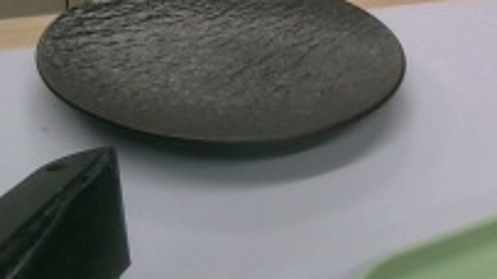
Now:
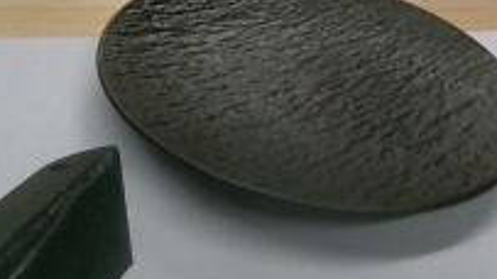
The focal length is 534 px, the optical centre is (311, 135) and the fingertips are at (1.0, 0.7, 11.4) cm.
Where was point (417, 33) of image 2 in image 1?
[319, 12]
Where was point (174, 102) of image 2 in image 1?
[104, 84]
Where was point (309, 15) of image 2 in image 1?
[225, 9]
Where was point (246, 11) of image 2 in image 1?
[169, 11]
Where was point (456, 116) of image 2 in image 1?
[347, 71]
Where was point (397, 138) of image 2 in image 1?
[295, 94]
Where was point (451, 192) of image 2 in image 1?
[328, 123]
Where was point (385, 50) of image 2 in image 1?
[291, 29]
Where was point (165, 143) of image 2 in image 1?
[96, 111]
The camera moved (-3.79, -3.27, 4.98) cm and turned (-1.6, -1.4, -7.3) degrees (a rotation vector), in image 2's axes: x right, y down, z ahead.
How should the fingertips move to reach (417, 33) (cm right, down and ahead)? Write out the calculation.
Same point in image 1: (319, 12)
Lens distortion: small
Corrected for the turn = (319, 12) rotated by (1.6, 1.4, 7.3) degrees = (349, -1)
Disparity in x = 349 - 417 = -68 px
Pixels from centre = 349 - 311 = 38 px
Depth = (focal length × move right - pixels from centre × move ahead) / disparity = (534 × (-3.79) - 38 × 4.98) / (-68) = (-2023.86 - 189.24) / (-68) = -2213.1 / (-68) = 32.5 cm
Right of the camera = (x - centre x) × depth / focal length = (417 - 311) × 32.5 / 534 = 6.5 cm
Down from the camera = (y - centre y) × depth / focal length = (33 - 135) × 32.5 / 534 = -6.2 cm
Offset = (right, down, depth) - fingertips = (6.5, -6.2, 32.5) - (1.0, 0.7, 11.4) = (5.5, -6.9, 21.1) cm
Between the fingers? no
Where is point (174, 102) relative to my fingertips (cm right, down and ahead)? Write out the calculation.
Same point in image 1: (104, 84)
Lens distortion: small
Corrected for the turn = (104, 84) rotated by (1.6, 1.4, 7.3) degrees = (127, 45)
Disparity in y = 45 - 102 = -57 px
Pixels from centre = 45 - 135 = -90 px
Depth = (focal length × move down - pixels from centre × move ahead) / disparity = (534 × (-3.27) - (-90) × 4.98) / (-57) = (-1746.18 - (-448.2)) / (-57) = -1297.98 / (-57) = 22.8 cm
Right of the camera = (x - centre x) × depth / focal length = (174 - 311) × 22.8 / 534 = -5.8 cm
Down from the camera = (y - centre y) × depth / focal length = (102 - 135) × 22.8 / 534 = -1.4 cm
Offset = (right, down, depth) - fingertips = (-5.8, -1.4, 22.8) - (1.0, 0.7, 11.4) = (-6.8, -2.1, 11.4) cm
Between the fingers? no
